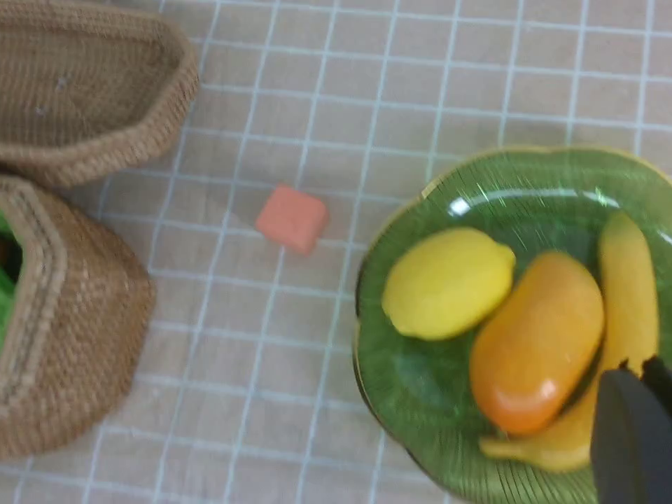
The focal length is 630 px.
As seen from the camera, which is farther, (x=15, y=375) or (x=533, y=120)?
(x=533, y=120)

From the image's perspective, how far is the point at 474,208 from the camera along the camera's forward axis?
42.9cm

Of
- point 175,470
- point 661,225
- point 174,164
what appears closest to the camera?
point 661,225

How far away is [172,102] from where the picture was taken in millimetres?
440

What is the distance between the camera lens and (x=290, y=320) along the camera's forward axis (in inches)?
18.03

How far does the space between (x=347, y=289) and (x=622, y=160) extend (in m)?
0.204

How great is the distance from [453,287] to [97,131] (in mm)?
266

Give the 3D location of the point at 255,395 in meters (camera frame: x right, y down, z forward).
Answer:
(-0.056, 0.101, 0.449)

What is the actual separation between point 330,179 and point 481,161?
12.0 centimetres

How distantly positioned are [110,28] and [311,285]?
0.782ft

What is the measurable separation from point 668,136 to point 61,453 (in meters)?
0.485

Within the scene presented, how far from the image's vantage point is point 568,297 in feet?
1.155

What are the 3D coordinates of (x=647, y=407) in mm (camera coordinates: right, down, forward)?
(46, 23, 91)

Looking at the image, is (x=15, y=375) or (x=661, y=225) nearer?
(x=15, y=375)

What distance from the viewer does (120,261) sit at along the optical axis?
17.49 inches

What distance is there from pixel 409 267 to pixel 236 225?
155 mm

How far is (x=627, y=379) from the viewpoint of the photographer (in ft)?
0.323

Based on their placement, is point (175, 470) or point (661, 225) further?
point (175, 470)

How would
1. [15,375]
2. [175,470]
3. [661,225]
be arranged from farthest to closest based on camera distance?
[175,470] → [661,225] → [15,375]

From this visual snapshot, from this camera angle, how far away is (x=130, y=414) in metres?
0.462

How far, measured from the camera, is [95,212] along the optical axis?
50.6cm

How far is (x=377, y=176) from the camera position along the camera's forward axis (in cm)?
47.2

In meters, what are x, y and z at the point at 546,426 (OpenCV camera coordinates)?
(0.119, 0.099, 0.351)
